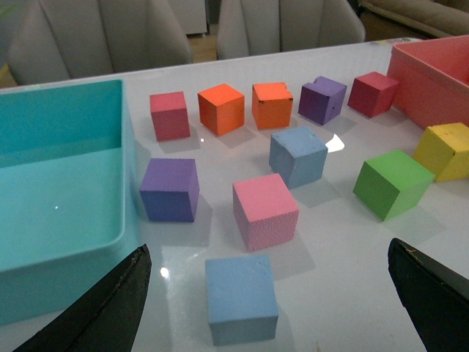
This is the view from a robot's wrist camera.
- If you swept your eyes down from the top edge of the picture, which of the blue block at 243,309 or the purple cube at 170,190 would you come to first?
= the purple cube
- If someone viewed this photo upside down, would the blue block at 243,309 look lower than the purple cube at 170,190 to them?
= no
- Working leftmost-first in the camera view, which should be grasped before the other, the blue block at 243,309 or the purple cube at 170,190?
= the purple cube
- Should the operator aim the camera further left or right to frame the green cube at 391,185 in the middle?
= right
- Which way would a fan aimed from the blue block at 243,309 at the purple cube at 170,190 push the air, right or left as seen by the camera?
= left
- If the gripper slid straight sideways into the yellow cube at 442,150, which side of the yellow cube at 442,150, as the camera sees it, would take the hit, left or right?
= left
